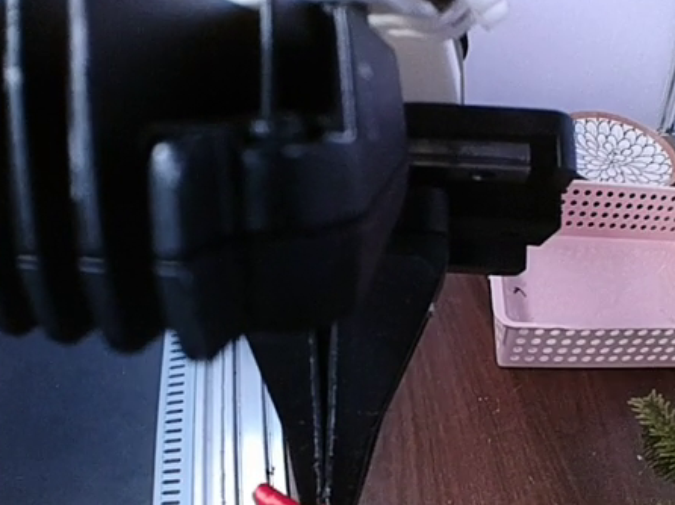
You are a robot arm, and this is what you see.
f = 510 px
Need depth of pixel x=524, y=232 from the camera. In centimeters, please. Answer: 12.1
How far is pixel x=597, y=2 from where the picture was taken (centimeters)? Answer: 64.0
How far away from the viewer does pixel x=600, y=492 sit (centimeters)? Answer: 38.2
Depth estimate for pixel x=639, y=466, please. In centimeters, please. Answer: 39.1
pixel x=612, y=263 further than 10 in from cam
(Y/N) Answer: Y
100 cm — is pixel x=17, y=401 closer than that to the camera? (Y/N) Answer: Y
